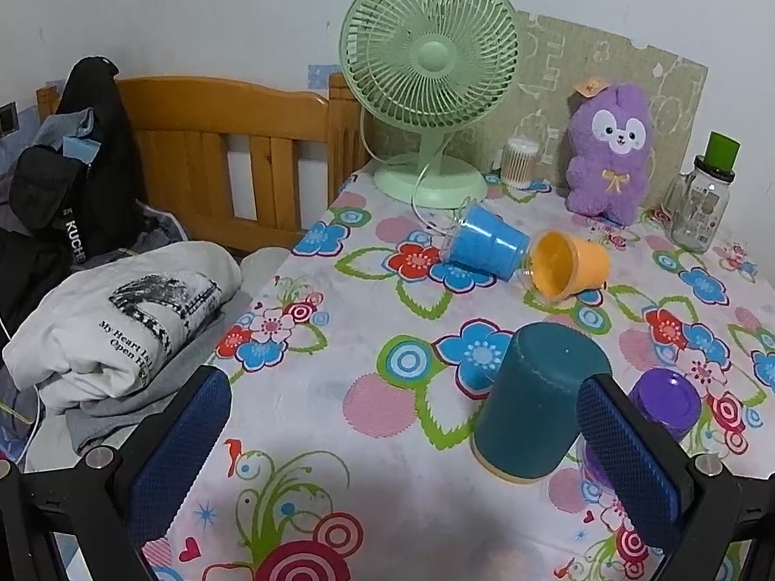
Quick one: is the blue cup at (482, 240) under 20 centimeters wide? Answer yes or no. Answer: Yes
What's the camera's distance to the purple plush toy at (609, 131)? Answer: Approximately 55.2 centimeters
